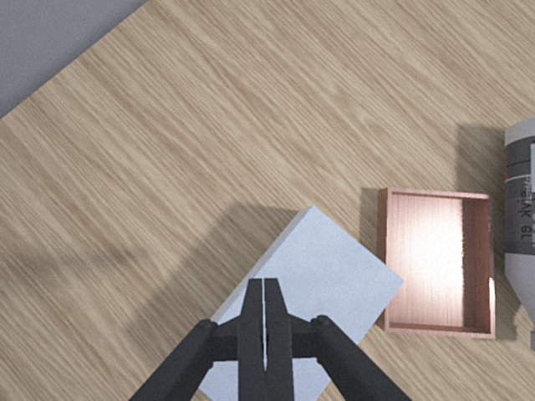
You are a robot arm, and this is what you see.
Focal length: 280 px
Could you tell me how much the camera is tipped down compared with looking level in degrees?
roughly 83 deg
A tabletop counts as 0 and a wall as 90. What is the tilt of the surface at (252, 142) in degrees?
roughly 0 deg
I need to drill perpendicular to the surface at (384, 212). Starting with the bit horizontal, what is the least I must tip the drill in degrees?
roughly 2 deg
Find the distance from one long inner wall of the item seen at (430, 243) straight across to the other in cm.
roughly 8.3 cm
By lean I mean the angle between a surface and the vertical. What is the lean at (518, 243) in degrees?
roughly 1 deg
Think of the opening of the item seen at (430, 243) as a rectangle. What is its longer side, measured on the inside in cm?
roughly 11.0 cm
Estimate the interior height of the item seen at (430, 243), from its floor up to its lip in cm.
roughly 1.6 cm
